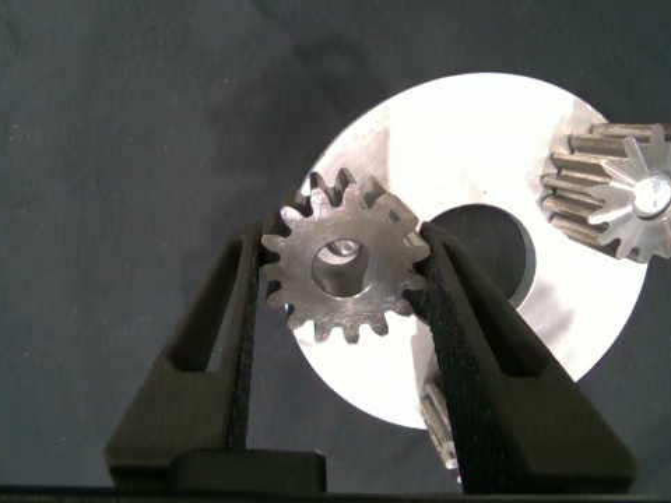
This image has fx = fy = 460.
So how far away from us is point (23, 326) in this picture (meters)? 0.163 m, roughly.
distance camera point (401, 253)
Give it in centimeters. It's 11.0 cm away.
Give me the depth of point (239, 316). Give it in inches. Its depth is about 3.5 in.
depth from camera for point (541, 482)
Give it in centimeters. The camera is 6.5 cm from point (541, 482).
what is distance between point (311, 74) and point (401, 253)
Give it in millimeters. About 77 mm, straight-line.
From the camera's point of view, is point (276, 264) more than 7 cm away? yes
